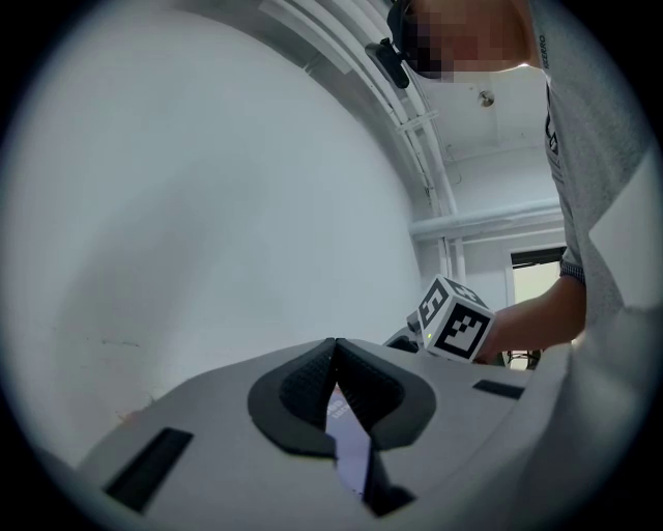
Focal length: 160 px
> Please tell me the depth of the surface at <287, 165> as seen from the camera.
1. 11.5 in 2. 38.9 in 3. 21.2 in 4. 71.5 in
3
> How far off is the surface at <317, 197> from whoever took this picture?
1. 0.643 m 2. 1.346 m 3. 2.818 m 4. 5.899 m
1
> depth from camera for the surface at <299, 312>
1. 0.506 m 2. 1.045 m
1
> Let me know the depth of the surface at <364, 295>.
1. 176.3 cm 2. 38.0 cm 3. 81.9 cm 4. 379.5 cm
3
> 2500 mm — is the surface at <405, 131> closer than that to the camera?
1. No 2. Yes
2
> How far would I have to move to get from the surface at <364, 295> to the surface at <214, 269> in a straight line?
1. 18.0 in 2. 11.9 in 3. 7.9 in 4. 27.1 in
4
